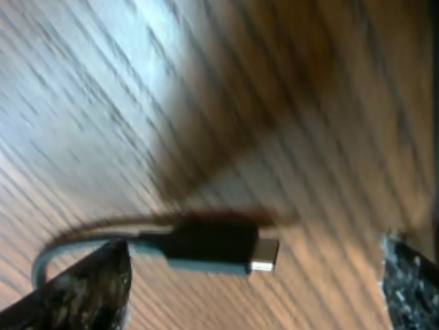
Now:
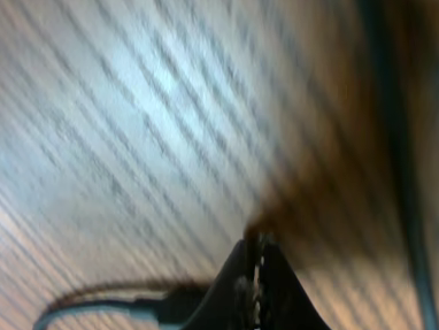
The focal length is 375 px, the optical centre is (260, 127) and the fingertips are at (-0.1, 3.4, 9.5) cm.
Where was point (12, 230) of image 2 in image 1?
[3, 164]
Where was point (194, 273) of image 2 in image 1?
[197, 206]
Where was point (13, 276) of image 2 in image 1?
[7, 213]
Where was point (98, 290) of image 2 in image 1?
[97, 226]
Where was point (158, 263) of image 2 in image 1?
[159, 197]
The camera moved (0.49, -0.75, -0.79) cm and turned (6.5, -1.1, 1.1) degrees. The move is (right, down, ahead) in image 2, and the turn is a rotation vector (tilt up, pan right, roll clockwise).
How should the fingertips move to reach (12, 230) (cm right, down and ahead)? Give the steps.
In image 1: (3, 164)
Lens distortion: small
Without the rotation = (3, 164) rotated by (-6.5, 1.1, -1.1) degrees = (10, 212)
Shift in y = 212 − 230 = -18 px
Pixels from centre = 212 − 127 = 85 px
Depth = (focal length × move down − pixels from centre × move ahead) ÷ shift = (375 × (-0.75) − 85 × (-0.79)) ÷ (-18) = (-281.25 − (-67.15)) ÷ (-18) = -214.1 ÷ (-18) = 11.9 cm
Right of the camera = (x − centre x) × depth ÷ focal length = (12 − 260) × 11.9 ÷ 375 = -7.9 cm
Down from the camera = (y − centre y) × depth ÷ focal length = (230 − 127) × 11.9 ÷ 375 = 3.3 cm
From the fingertips = (right, down, depth) − fingertips = (-7.9, 3.3, 11.9) − (-0.1, 3.4, 9.5) = (-7.8, -0.1, 2.4) cm
Between the fingers? no
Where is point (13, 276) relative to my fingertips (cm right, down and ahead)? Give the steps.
In image 1: (7, 213)
Lens distortion: small, but the shift is too small to rely on once the turn is undone
Depth ≈ 12.9 cm
Right of the camera = (x − centre x) × depth ÷ focal length = (13 − 260) × 12.9 ÷ 375 = -8.5 cm
Down from the camera = (y − centre y) × depth ÷ focal length = (276 − 127) × 12.9 ÷ 375 = 5.1 cm
From the fingertips = (right, down, depth) − fingertips = (-8.5, 5.1, 12.9) − (-0.1, 3.4, 9.5) = (-8.4, 1.7, 3.4) cm
Between the fingers? no
